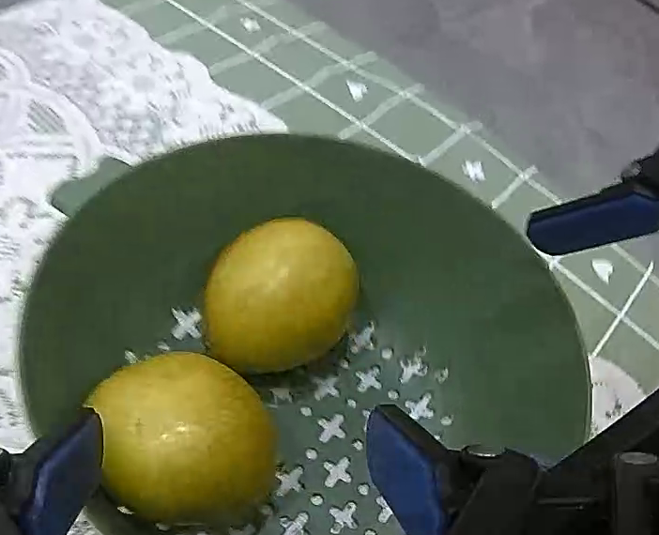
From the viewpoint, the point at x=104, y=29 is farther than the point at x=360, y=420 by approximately 15.7 centimetres.
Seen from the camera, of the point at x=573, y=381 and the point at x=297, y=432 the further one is the point at x=297, y=432.
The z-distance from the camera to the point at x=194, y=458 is 21.6 centimetres.
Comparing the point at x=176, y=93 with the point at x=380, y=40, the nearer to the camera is the point at x=176, y=93.
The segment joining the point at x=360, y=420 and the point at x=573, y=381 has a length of 10.0 centimetres.
